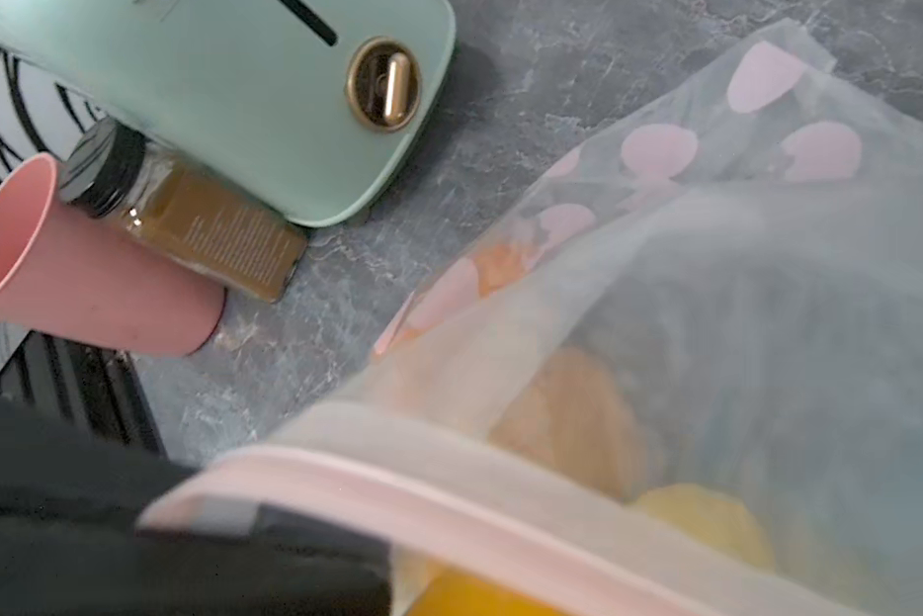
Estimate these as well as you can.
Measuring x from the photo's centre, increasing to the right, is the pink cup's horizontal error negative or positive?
negative
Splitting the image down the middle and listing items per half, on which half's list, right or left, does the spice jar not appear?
right
